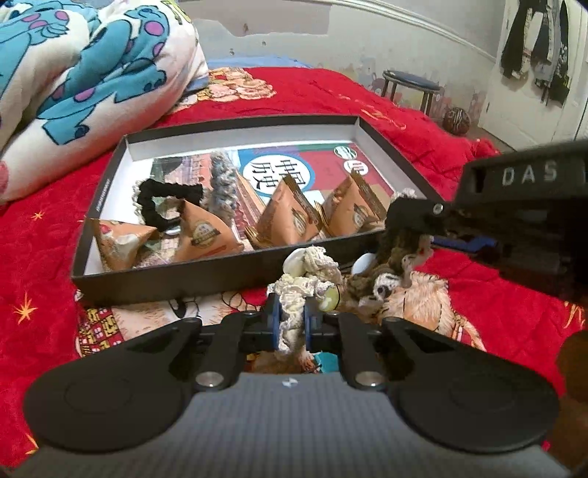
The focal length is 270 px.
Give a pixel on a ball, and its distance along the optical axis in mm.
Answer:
(455, 120), 1772 mm

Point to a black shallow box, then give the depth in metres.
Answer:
[154, 273], 0.163 metres

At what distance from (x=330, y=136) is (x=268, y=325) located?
314mm

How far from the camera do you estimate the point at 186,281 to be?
0.18 m

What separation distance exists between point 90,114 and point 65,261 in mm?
217

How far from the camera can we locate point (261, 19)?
0.92 meters

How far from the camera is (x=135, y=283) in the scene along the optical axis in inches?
6.46

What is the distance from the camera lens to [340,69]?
4.139ft

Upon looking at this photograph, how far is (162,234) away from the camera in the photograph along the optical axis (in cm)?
21.6

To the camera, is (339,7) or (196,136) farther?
(339,7)

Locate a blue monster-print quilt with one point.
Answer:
[74, 73]

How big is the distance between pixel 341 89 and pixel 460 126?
71.83 inches

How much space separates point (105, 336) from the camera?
15.7 centimetres

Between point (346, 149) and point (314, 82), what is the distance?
356 millimetres

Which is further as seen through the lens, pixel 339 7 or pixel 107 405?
pixel 339 7

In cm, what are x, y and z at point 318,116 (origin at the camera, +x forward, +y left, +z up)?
(34.5, -3.8, 15.8)

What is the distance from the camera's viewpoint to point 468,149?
0.41 m

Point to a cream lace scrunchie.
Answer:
(304, 271)

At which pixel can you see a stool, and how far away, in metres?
(411, 82), 1.033 metres

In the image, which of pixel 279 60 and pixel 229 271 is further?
pixel 279 60

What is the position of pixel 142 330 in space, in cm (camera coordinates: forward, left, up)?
(16.6, 10.6, -6.9)

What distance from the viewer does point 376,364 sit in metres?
0.07

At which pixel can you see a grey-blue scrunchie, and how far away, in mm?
[222, 179], 196 mm
